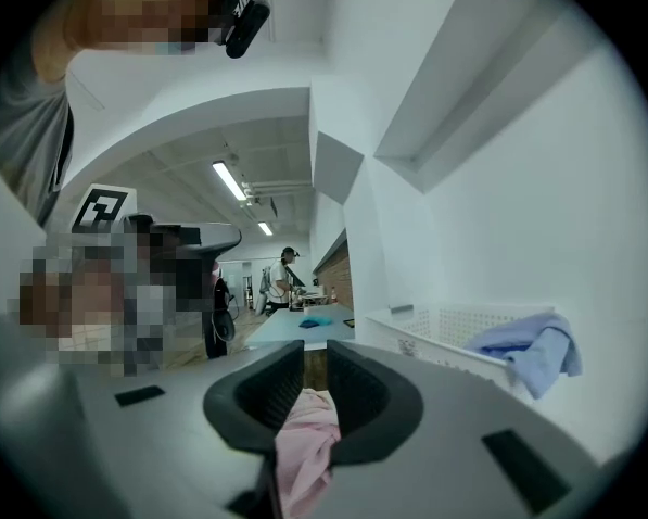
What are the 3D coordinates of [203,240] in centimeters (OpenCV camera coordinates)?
(-12.9, -2.1, 15.0)

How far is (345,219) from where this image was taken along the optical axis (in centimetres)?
86.0

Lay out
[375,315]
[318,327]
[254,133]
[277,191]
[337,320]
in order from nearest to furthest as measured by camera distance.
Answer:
[375,315] < [318,327] < [337,320] < [254,133] < [277,191]

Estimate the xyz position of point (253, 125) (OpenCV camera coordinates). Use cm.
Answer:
(-91.6, -179.9, 172.0)

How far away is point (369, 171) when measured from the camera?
50.0cm

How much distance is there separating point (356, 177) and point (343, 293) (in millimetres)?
1441

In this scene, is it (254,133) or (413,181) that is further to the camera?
(254,133)

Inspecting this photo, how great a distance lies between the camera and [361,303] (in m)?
0.683

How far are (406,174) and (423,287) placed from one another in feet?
1.267

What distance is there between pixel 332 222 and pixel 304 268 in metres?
3.327

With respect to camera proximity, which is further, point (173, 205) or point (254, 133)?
point (173, 205)

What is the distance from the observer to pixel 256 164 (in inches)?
100.41

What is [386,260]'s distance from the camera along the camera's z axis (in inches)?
17.89

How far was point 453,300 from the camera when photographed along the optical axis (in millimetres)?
407

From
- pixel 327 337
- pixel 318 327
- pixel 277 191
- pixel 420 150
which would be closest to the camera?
pixel 420 150

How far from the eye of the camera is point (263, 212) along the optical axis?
3.690 metres

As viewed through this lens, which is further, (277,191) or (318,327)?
(277,191)

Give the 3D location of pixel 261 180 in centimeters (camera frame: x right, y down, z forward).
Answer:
(-128.7, -163.8, 306.9)

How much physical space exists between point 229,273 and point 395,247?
491.1cm

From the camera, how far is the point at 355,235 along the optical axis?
0.715m

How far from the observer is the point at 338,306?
177.5 cm

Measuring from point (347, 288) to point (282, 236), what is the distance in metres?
3.578

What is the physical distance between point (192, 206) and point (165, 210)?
0.712 m
